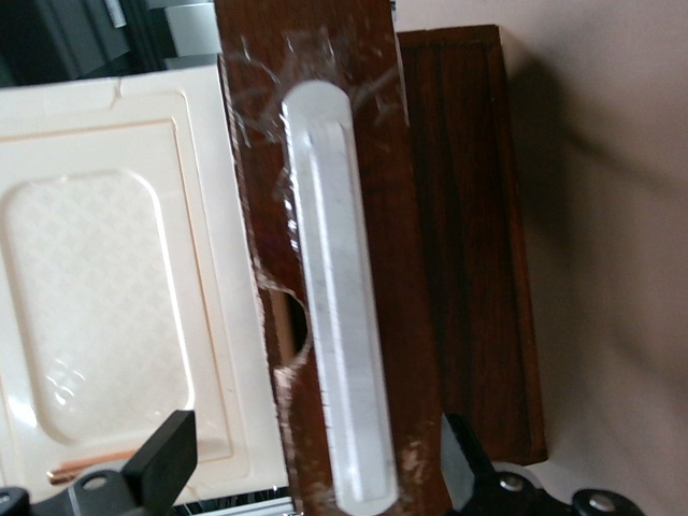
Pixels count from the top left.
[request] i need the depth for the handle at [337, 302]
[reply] Around 16.3 cm.
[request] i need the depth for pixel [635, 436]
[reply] Around 23.7 cm.
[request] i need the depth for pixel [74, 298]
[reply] Around 31.4 cm.
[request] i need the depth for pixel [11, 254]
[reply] Around 30.8 cm.
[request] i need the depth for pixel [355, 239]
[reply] Around 16.1 cm.
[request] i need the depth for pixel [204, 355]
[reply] Around 32.5 cm.
